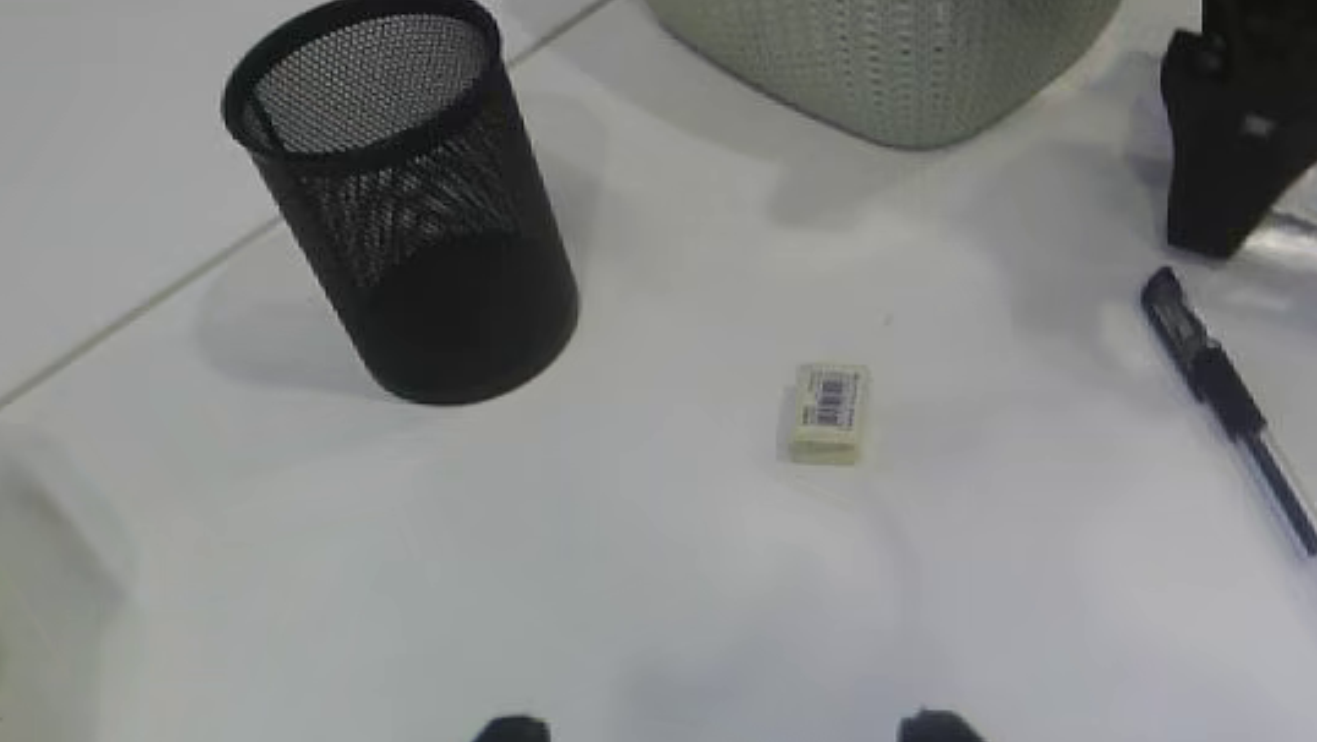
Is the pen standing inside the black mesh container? No, the pen is lying on the white surface.
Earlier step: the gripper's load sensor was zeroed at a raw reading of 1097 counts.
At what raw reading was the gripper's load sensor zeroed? 1097 counts
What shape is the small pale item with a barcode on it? A rectangular block
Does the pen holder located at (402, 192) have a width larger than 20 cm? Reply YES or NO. NO
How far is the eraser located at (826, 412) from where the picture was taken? Approximately 36.9 cm.
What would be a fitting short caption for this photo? Desk items on a white tabletop
